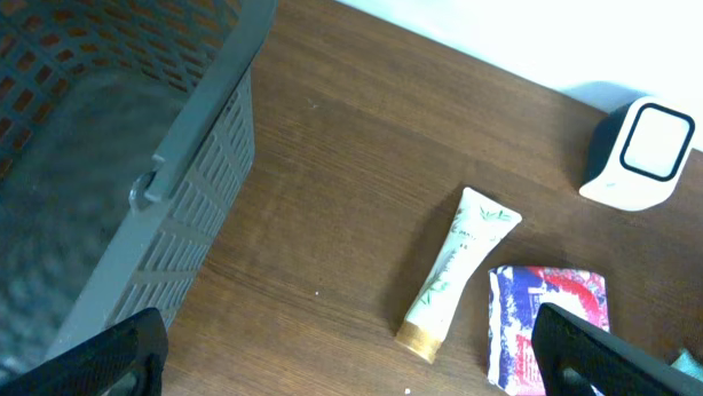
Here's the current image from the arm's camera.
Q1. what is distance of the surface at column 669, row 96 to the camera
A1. ~0.480 metres

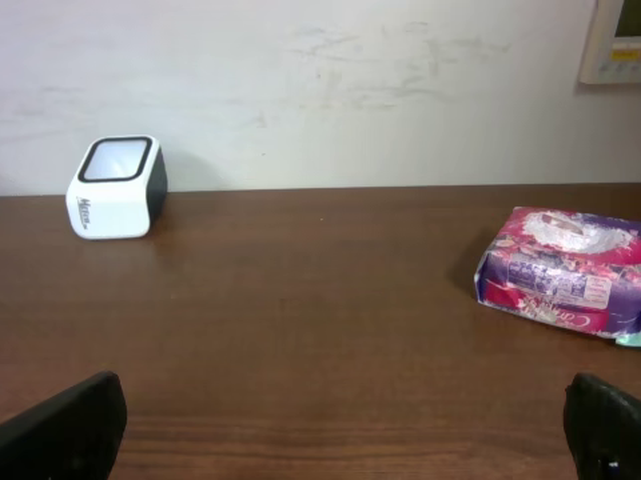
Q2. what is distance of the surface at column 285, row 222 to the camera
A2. ~0.544 metres

